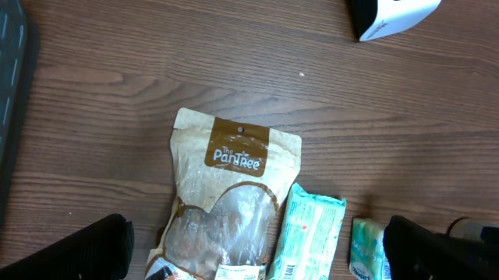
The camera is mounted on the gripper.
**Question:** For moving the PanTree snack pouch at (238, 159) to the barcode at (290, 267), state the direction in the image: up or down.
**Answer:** Down.

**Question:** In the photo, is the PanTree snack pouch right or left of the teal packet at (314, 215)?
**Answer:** Left.

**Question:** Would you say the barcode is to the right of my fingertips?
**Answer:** Yes.

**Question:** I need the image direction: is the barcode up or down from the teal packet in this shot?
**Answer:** Down.

